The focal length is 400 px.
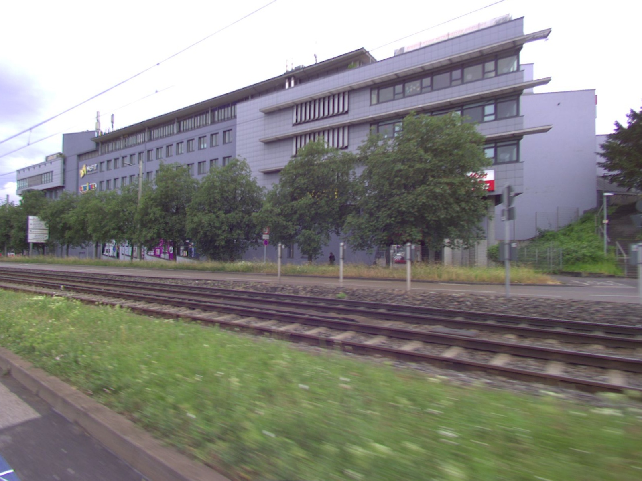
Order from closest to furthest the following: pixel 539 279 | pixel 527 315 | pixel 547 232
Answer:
pixel 527 315 → pixel 539 279 → pixel 547 232

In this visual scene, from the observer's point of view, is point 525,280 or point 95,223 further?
point 95,223

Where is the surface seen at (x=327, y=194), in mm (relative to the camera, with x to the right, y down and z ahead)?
(425, -3281, 29337)

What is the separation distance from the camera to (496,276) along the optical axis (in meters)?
21.3

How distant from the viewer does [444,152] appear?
961 inches

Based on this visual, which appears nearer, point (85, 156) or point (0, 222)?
point (0, 222)

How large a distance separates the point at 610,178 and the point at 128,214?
4523 centimetres

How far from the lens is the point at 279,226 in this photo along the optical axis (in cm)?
2854

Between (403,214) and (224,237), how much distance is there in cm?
1523

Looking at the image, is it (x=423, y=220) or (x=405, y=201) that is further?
(x=423, y=220)

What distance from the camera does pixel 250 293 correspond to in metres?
13.8

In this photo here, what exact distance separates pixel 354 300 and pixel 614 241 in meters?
26.8

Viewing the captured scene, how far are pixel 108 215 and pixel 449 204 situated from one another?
3680 centimetres

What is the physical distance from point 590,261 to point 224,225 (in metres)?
25.8

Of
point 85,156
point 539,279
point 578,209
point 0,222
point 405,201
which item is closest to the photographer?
point 539,279

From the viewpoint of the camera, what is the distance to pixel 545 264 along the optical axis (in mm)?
30767

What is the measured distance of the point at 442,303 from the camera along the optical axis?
10852 mm

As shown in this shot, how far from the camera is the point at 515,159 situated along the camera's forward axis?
3273cm

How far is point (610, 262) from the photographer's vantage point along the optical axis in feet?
84.9

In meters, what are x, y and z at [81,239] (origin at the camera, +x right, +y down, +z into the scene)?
(-32.22, -0.19, 51.61)

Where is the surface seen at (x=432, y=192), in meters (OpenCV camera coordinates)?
(6.40, -2.69, 23.73)

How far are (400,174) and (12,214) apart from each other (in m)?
67.8

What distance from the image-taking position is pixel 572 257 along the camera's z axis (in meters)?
27.8
